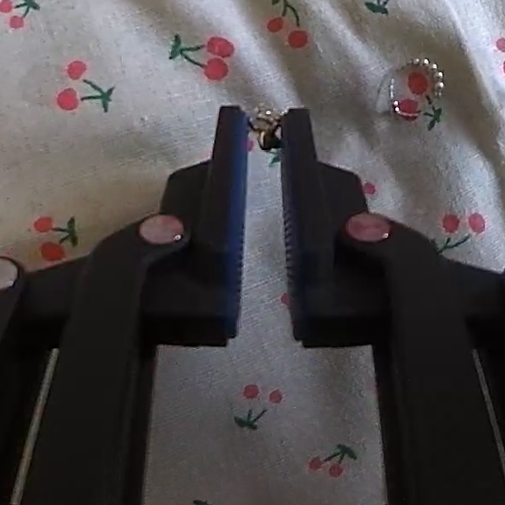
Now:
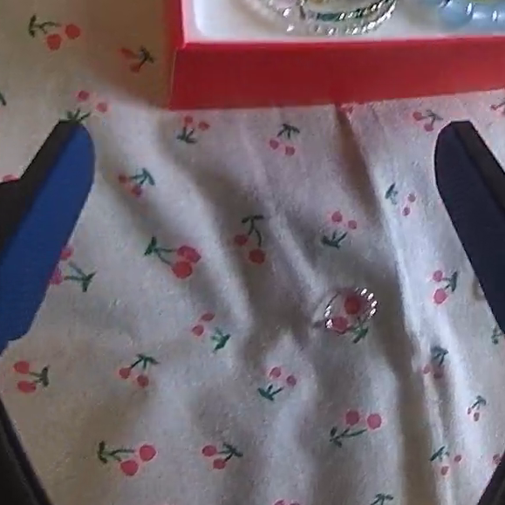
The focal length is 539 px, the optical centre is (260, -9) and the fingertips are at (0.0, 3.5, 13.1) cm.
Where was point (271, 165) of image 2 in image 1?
out of view
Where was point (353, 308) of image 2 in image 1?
[419, 86]
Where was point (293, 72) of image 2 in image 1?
out of view
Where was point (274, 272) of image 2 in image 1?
[321, 54]
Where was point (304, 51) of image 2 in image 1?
out of view
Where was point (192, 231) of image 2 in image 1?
[219, 20]
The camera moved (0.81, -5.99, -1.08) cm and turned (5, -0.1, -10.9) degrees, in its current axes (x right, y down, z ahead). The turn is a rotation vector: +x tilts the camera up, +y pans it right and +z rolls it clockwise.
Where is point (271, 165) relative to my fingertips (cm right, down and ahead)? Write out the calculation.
Match in image 1: out of view, so can't triangulate
Estimated depth ≈ 18.1 cm
Right of the camera ≈ 0.4 cm
Down from the camera ≈ 6.1 cm
Offset = (right, down, depth) − fingertips = (0.4, 6.1, 18.1) − (0.0, 3.5, 13.1) = (0.4, 2.6, 5.0) cm
Between the fingers? no
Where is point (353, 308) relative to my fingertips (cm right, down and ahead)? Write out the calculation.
Match in image 1: (419, 86)
Lens distortion: too large to triangulate
Estimated depth ≈ 16.1 cm
Right of the camera ≈ 3.2 cm
Down from the camera ≈ 11.0 cm
Offset = (right, down, depth) − fingertips = (3.2, 11.0, 16.1) − (0.0, 3.5, 13.1) = (3.2, 7.5, 3.0) cm
Between the fingers? no
